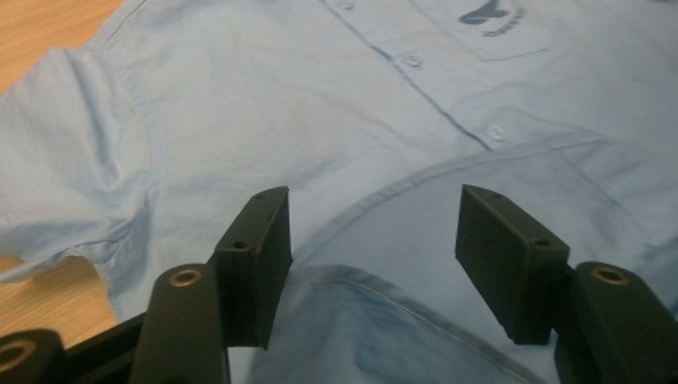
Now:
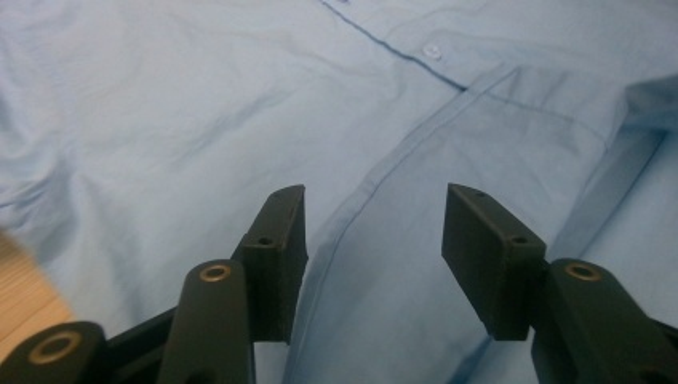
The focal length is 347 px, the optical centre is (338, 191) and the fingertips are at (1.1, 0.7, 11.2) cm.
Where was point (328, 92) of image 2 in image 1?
[389, 161]
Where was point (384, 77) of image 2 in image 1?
[444, 153]
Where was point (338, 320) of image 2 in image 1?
out of view
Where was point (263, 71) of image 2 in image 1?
[330, 133]
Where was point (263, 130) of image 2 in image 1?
[322, 194]
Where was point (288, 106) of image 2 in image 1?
[349, 172]
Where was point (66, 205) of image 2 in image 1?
[142, 245]
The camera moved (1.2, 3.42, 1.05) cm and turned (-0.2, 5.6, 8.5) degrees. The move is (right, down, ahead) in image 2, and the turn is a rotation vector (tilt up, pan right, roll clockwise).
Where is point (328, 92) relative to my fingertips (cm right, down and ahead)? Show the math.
In image 1: (389, 161)
Lens distortion: small
Corrected for the turn = (389, 161) rotated by (0.2, -5.6, -8.5) degrees = (350, 155)
Disparity in y = 155 - 92 = 63 px
Pixels from centre = 155 - 191 = -36 px
Depth = (focal length * move down - pixels from centre * move ahead) / disparity = (347 * 3.42 - (-36) * 1.05) / 63 = (1186.74 - (-37.8)) / 63 = 1224.54 / 63 = 19.4 cm
Right of the camera = (x - centre x) * depth / focal length = (328 - 338) * 19.4 / 347 = -0.6 cm
Down from the camera = (y - centre y) * depth / focal length = (92 - 191) * 19.4 / 347 = -5.5 cm
From the fingertips = (right, down, depth) - fingertips = (-0.6, -5.5, 19.4) - (1.1, 0.7, 11.2) = (-1.7, -6.2, 8.2) cm
Is that point where the fingertips would close? no
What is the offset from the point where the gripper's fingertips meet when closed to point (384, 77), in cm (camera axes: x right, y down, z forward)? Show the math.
In image 1: (444, 153)
Lens distortion: small
Corrected for the turn = (444, 153) rotated by (0.2, -5.6, -8.5) degrees = (401, 140)
Disparity in y = 140 - 77 = 63 px
Pixels from centre = 140 - 191 = -51 px
Depth = (focal length * move down - pixels from centre * move ahead) / disparity = (347 * 3.42 - (-51) * 1.05) / 63 = (1186.74 - (-53.55)) / 63 = 1240.29 / 63 = 19.7 cm
Right of the camera = (x - centre x) * depth / focal length = (384 - 338) * 19.7 / 347 = 2.6 cm
Down from the camera = (y - centre y) * depth / focal length = (77 - 191) * 19.7 / 347 = -6.5 cm
From the fingertips = (right, down, depth) - fingertips = (2.6, -6.5, 19.7) - (1.1, 0.7, 11.2) = (1.5, -7.2, 8.5) cm
Is that point where the fingertips would close? no
